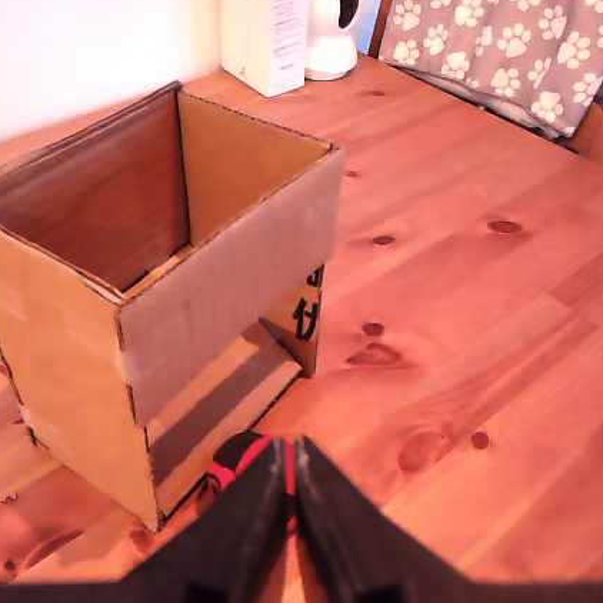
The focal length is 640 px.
For the brown cardboard dice tower, the width is 18cm.
Measured from the camera, the brown cardboard dice tower is 40cm away.
